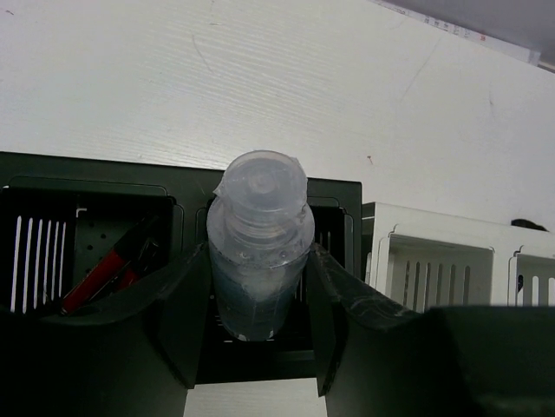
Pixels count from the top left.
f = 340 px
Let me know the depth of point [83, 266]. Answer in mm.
249
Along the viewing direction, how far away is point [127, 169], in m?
0.164
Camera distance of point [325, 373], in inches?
3.8
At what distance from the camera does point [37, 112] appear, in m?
0.273
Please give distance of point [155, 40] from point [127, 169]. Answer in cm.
19.3
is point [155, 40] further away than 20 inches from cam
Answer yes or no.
No.
